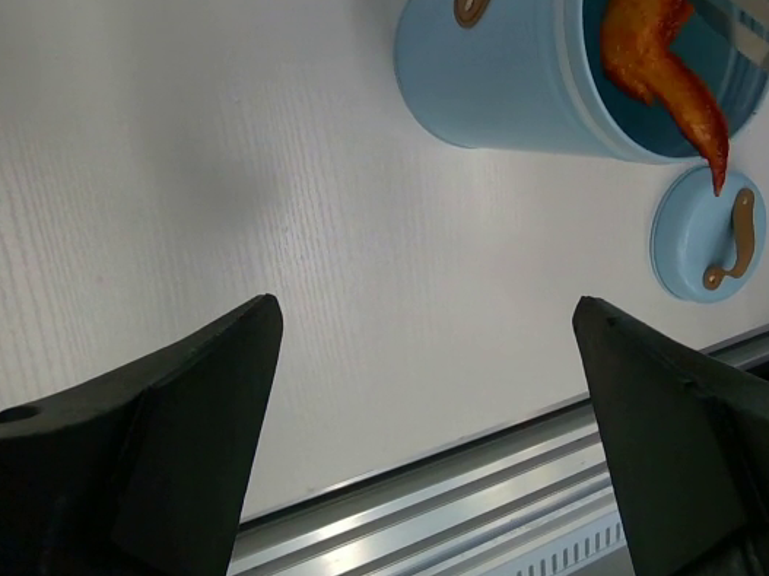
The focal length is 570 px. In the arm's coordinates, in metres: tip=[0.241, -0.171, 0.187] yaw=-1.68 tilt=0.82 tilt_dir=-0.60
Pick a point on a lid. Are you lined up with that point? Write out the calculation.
Lid: at (701, 228)
Going straight down, the gripper lands at: (284, 222)
Error right in the image ≈ 0.301 m
Error up in the image ≈ -0.016 m
Image right, in the arm's axes = (cos(yaw), sin(yaw)) = (cos(-1.68), sin(-1.68)) = (-0.109, -0.994)
Image up, in the arm's axes = (-sin(yaw), cos(yaw)) = (0.994, -0.109)
Move = error right × image right + error up × image up = 0.301 × (-0.109, -0.994) + (-0.016) × (0.994, -0.109) = (-0.049, -0.297) m
Goal = tip + move = (0.241, -0.171) + (-0.049, -0.297) = (0.192, -0.468) m
Distance to move = √((-0.049)² + (-0.297)²) = 0.301 m
Lined up (within 0.02 m)? 0.301 ≥ 0.02, so no
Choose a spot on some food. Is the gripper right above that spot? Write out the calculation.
Food: at (648, 12)
Going straight down, the gripper lands at: (284, 222)
Error right in the image ≈ 0.105 m
Error up in the image ≈ 0.093 m
Image right, in the arm's axes = (cos(yaw), sin(yaw)) = (cos(-1.68), sin(-1.68)) = (-0.109, -0.994)
Image up, in the arm's axes = (-sin(yaw), cos(yaw)) = (0.994, -0.109)
Move = error right × image right + error up × image up = 0.105 × (-0.109, -0.994) + 0.093 × (0.994, -0.109) = (0.081, -0.115) m
Goal = tip + move = (0.241, -0.171) + (0.081, -0.115) = (0.322, -0.286) m
Distance to move = √(0.081² + (-0.115)²) = 0.141 m
Lined up (within 0.02 m)? 0.141 ≥ 0.02, so no
